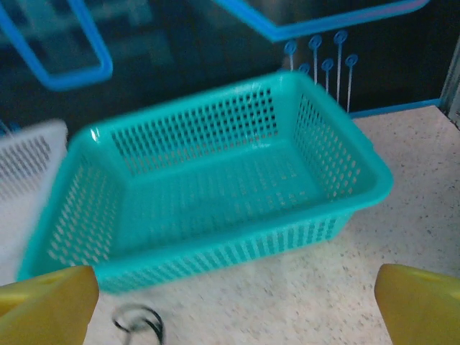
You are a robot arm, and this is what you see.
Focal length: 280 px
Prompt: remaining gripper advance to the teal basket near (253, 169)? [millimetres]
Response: roughly 323 millimetres

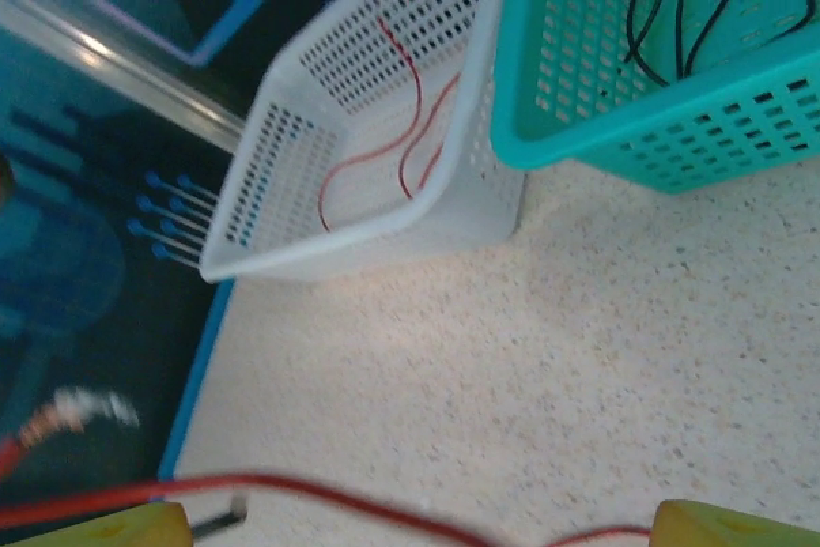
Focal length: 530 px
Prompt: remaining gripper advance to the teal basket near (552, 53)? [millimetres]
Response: roughly 242 millimetres

